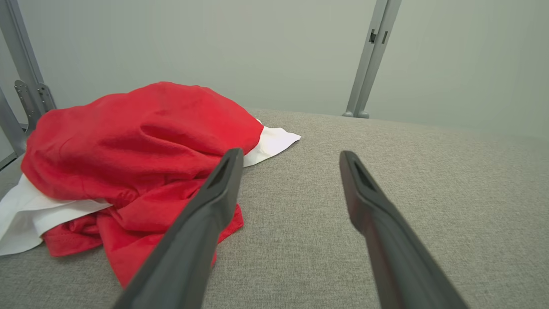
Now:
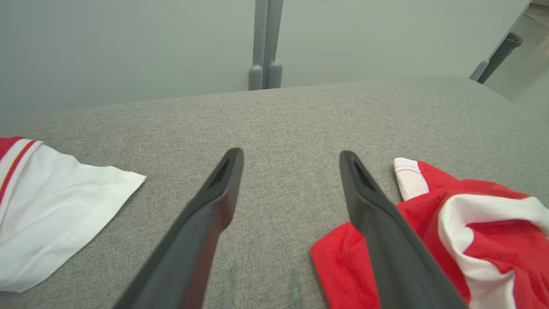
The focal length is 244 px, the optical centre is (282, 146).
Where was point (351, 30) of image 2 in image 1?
[433, 94]
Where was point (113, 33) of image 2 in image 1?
[258, 74]
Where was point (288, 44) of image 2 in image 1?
[377, 99]
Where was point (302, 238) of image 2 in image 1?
[401, 187]
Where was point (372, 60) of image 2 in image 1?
[451, 123]
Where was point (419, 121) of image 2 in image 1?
[494, 153]
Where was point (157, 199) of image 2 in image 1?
[308, 149]
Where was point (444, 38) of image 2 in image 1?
[525, 113]
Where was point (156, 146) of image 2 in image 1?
[302, 127]
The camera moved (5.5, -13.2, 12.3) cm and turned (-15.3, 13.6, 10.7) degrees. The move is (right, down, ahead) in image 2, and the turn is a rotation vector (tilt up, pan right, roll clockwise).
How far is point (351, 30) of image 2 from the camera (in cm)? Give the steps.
Match in image 1: (433, 94)
Lens distortion: small
Without the rotation = (433, 94) rotated by (15.3, -13.6, -10.7) degrees = (356, 7)
Parallax in y = 7 - 30 = -23 px
Pixels from centre = 7 - 146 = -139 px
Depth = (focal length * move down - pixels from centre * move ahead) / parallax = (244 * (-13.2) - (-139) * 12.3) / (-23) = (-3220.8 - (-1709.7)) / (-23) = -1511.1 / (-23) = 65.7 cm
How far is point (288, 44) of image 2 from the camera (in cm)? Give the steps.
Match in image 1: (377, 99)
Lens distortion: small
Without the rotation = (377, 99) rotated by (15.3, -13.6, -10.7) degrees = (304, 18)
Parallax in y = 18 - 44 = -26 px
Pixels from centre = 18 - 146 = -128 px
Depth = (focal length * move down - pixels from centre * move ahead) / parallax = (244 * (-13.2) - (-128) * 12.3) / (-26) = (-3220.8 - (-1574.4)) / (-26) = -1646.4 / (-26) = 63.3 cm
